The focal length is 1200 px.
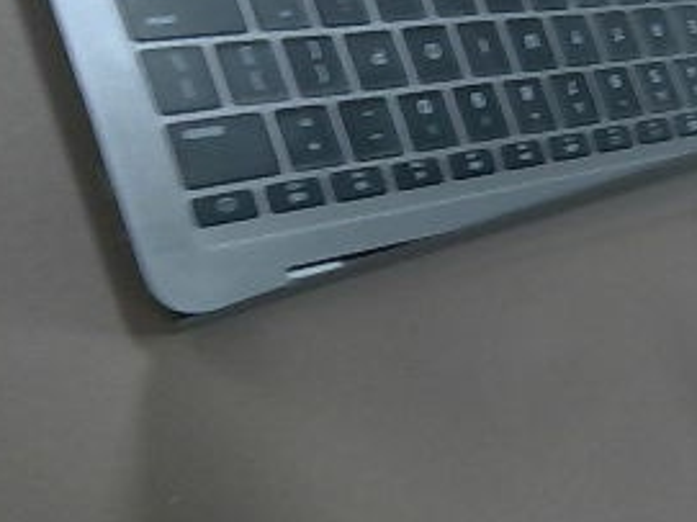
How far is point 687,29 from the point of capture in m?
0.39

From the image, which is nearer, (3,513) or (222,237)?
(3,513)

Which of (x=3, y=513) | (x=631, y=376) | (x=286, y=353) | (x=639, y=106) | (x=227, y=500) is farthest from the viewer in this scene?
(x=639, y=106)

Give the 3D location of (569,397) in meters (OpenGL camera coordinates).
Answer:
(0.061, -0.037, -0.323)

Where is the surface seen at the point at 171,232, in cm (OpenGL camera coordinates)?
(-3.9, 0.6, -26.9)

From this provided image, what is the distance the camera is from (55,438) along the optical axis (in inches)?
9.82

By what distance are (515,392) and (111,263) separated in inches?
4.38

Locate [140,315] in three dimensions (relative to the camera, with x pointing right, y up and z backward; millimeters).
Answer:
(-45, -12, -268)

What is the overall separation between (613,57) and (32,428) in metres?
0.21

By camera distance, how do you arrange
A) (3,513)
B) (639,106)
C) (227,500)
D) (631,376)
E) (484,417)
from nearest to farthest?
(3,513), (227,500), (484,417), (631,376), (639,106)

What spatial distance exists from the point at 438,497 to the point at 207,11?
0.13m

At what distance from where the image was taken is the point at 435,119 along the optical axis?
1.052 ft

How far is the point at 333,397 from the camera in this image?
0.28m

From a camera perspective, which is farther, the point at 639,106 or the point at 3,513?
the point at 639,106

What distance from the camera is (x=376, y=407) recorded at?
0.954 feet

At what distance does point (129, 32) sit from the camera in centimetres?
28.2

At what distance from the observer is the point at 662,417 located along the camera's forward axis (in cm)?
33.8

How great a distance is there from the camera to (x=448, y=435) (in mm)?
298

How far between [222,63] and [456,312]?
0.09 metres

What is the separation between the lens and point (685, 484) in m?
0.33

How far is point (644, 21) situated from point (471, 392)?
14.7 cm

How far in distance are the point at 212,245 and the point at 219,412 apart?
3.8 cm

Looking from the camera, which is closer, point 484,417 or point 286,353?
point 286,353
